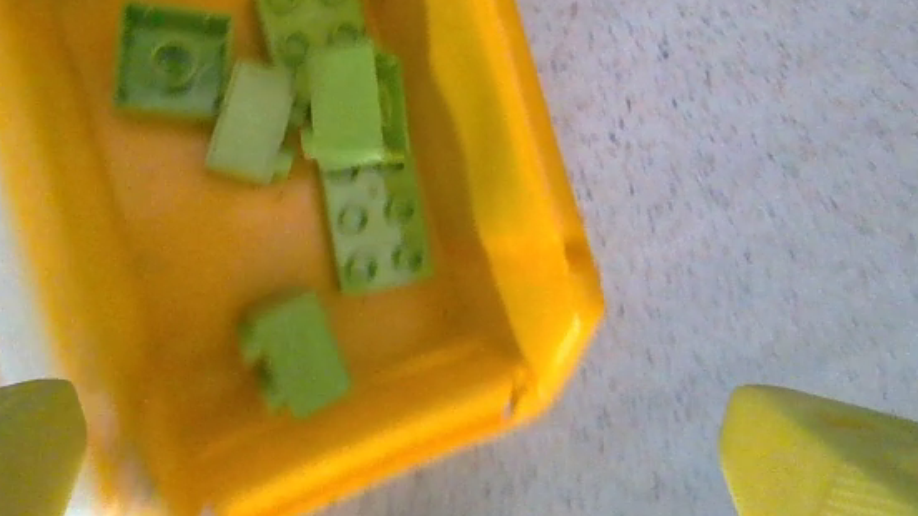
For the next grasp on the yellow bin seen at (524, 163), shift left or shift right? right
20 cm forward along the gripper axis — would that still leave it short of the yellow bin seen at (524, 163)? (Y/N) N
